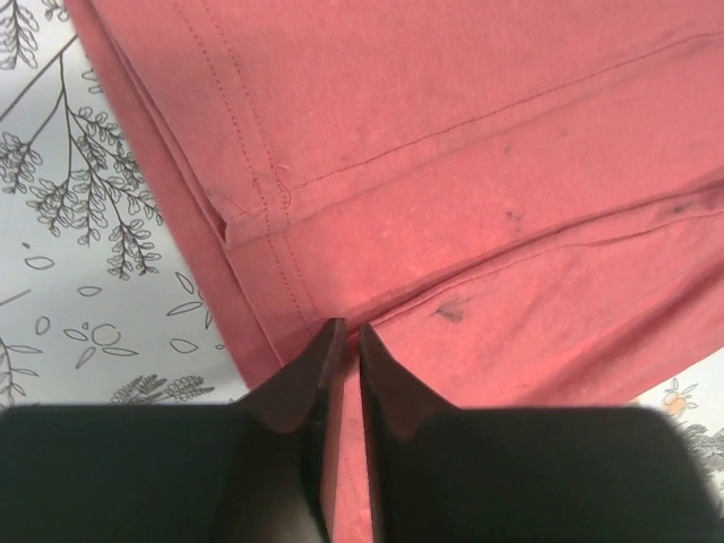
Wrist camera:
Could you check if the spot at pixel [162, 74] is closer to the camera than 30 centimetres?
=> yes
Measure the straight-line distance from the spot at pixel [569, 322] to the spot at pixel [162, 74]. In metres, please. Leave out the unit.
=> 0.180
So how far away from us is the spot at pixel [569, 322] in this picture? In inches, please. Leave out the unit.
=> 7.6
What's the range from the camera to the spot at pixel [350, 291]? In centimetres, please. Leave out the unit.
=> 15.8
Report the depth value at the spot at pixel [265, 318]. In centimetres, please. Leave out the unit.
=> 15.2
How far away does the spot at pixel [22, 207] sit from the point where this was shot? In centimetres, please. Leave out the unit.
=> 12.2
